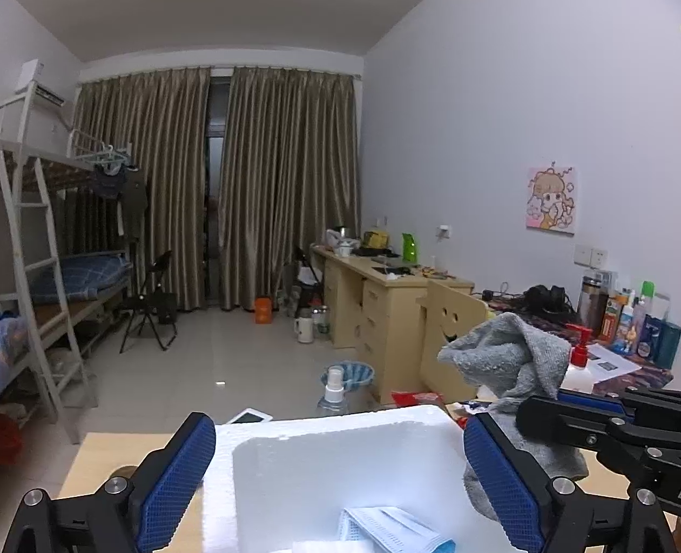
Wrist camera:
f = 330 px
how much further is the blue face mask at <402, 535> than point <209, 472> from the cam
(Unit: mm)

36 mm

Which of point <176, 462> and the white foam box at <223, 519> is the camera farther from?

The white foam box at <223, 519>

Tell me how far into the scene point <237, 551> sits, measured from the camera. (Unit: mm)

105 mm

